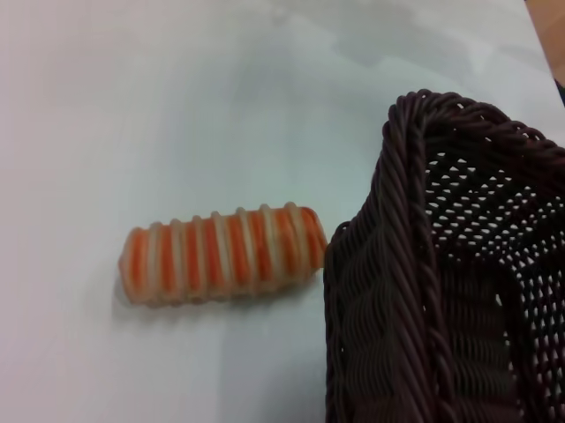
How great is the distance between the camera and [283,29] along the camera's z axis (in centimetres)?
47.8

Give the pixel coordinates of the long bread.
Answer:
[220,254]

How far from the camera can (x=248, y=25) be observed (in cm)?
47.0

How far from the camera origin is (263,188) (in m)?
0.38

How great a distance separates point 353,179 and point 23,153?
0.23m

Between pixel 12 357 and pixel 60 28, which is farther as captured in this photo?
pixel 60 28

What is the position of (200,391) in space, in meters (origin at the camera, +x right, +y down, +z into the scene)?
(-0.041, 0.097, 0.295)

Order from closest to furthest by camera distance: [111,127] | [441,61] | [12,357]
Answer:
[12,357]
[111,127]
[441,61]

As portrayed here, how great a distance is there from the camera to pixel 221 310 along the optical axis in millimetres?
321

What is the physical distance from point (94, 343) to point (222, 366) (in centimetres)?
7.2

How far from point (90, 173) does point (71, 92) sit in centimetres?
7.4

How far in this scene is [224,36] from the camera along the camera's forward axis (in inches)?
17.95

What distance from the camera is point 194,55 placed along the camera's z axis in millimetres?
436

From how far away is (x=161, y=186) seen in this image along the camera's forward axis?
0.36m

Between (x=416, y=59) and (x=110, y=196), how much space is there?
0.31 meters

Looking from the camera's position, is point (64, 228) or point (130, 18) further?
point (130, 18)

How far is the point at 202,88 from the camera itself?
0.42 metres

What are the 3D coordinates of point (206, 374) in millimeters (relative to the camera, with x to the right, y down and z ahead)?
(-39, 90, 300)
